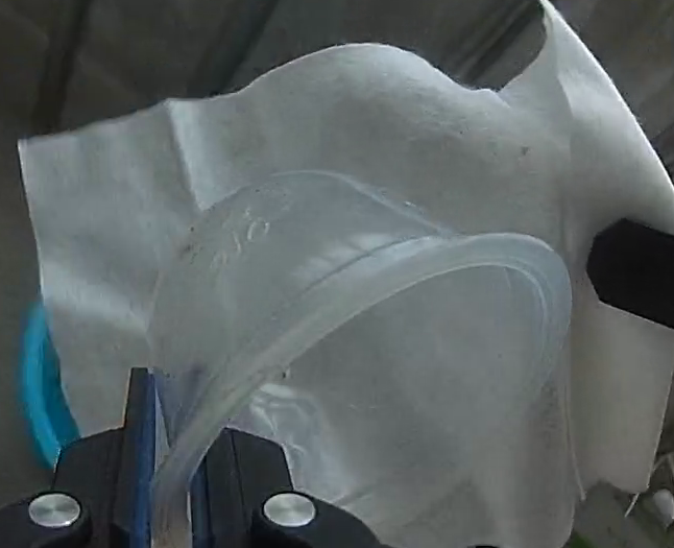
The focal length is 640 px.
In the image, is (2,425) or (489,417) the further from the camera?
(2,425)

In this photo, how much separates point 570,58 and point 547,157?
0.026 metres

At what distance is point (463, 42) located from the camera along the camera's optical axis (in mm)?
442

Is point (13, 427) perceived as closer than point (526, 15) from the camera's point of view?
No

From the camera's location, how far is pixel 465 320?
5.46 inches

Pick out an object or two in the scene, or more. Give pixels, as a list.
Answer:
- clear plastic cup [368, 360]
- white foam sheet [379, 141]

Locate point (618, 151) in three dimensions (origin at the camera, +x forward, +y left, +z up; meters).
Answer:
(0.131, -0.064, 0.025)

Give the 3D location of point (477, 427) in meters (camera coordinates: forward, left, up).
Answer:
(0.143, -0.033, -0.035)

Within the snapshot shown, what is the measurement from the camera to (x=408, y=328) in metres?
0.137

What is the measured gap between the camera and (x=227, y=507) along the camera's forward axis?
0.269ft

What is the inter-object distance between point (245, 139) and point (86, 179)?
44 millimetres

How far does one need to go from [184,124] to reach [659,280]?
0.118m

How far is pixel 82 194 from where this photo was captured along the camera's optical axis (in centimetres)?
15.6

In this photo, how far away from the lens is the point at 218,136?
155mm

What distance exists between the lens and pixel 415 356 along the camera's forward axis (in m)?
0.137

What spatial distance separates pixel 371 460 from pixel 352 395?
0.017 meters

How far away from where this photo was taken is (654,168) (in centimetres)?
13.0

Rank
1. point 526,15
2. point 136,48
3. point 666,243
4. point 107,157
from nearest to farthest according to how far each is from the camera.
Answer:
point 666,243, point 107,157, point 526,15, point 136,48
